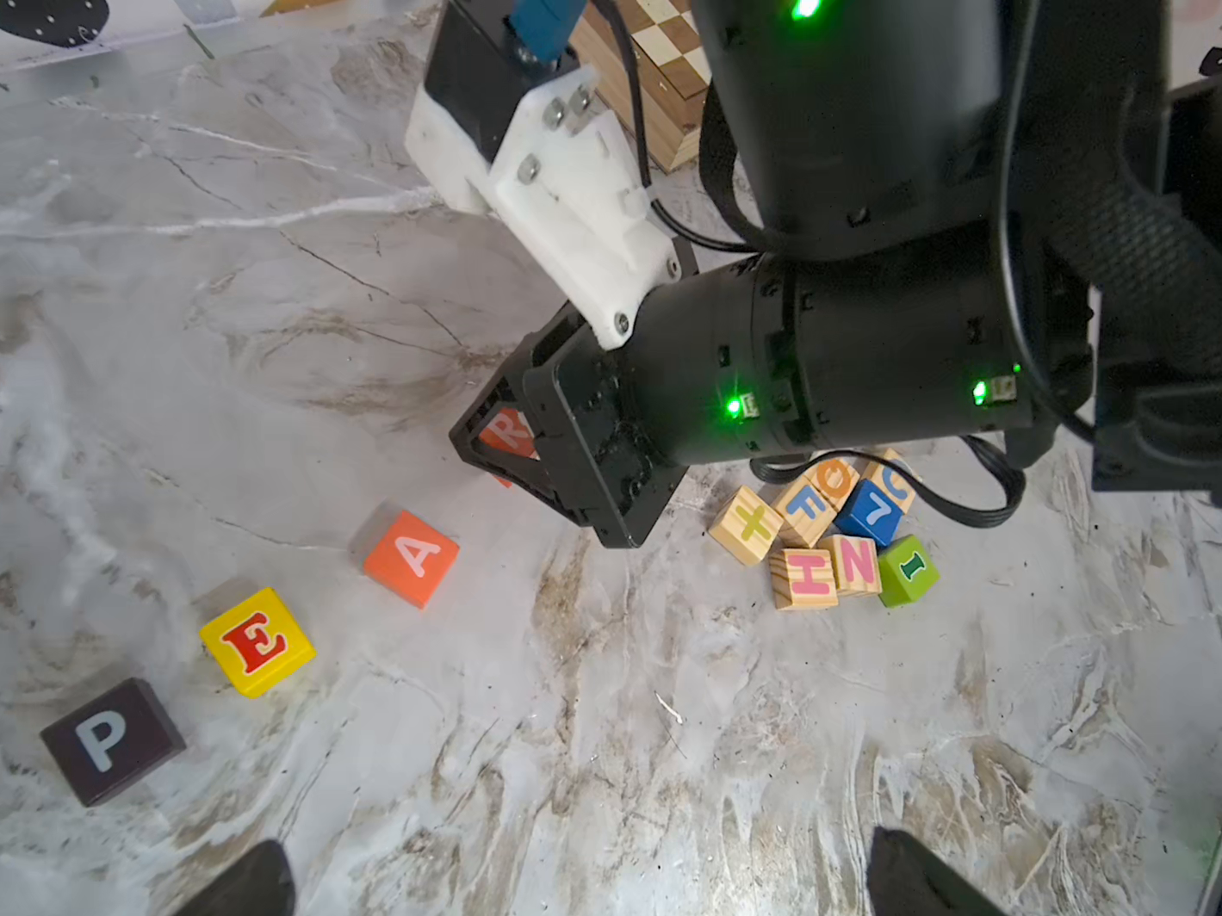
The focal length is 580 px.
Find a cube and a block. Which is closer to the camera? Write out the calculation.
Cube: pixel (908, 568), depth ≈ 33.0 cm
Block: pixel (253, 640), depth ≈ 21.8 cm
Comparison: 21.8 < 33.0
Closer: block
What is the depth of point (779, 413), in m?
0.160
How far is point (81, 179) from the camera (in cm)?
26.4
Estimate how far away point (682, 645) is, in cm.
29.4
